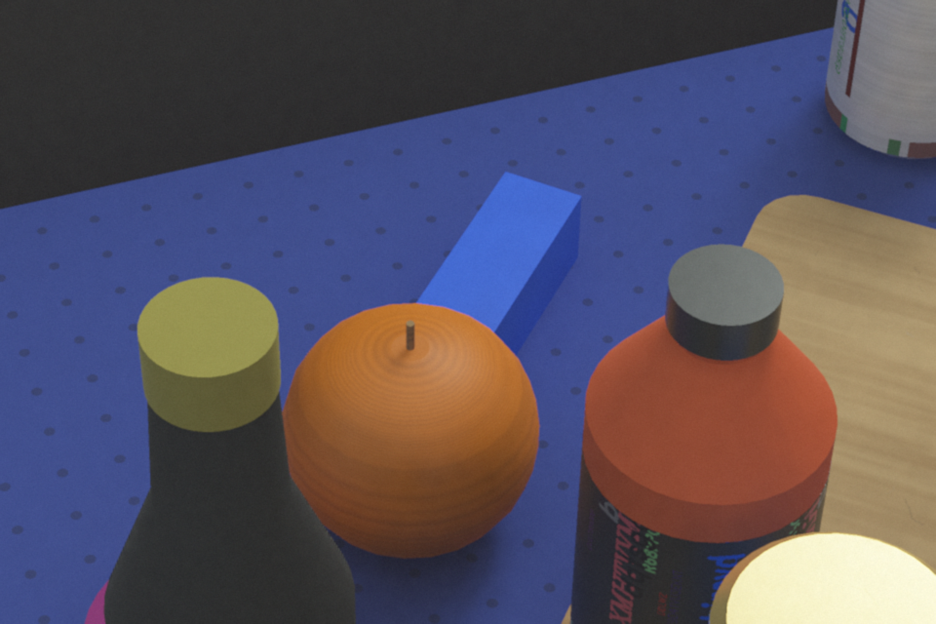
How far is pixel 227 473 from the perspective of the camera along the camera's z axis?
0.564 m

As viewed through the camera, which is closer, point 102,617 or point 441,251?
point 102,617

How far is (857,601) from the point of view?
0.640 metres

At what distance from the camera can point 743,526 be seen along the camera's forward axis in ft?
2.252

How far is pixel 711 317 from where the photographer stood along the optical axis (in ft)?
2.168

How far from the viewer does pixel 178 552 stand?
1.909ft

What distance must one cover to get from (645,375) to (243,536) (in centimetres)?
14.7

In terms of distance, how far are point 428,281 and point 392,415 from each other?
0.465 feet

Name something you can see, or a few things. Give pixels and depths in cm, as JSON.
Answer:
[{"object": "bottle", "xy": [697, 446], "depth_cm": 67.7}]

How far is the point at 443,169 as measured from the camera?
3.059 feet

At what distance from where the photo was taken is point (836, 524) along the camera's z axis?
2.680 ft

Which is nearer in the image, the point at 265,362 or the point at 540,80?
the point at 265,362

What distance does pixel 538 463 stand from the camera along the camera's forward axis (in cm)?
83.3

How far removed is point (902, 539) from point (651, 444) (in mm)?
163

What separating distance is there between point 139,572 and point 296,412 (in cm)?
18.5

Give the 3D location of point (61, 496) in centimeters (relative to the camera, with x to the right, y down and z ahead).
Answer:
(-12.9, 5.9, 82.1)

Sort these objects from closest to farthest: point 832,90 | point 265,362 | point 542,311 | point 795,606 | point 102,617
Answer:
point 265,362, point 795,606, point 102,617, point 542,311, point 832,90

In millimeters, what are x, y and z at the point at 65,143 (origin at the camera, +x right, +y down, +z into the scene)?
(-167, -70, 1075)
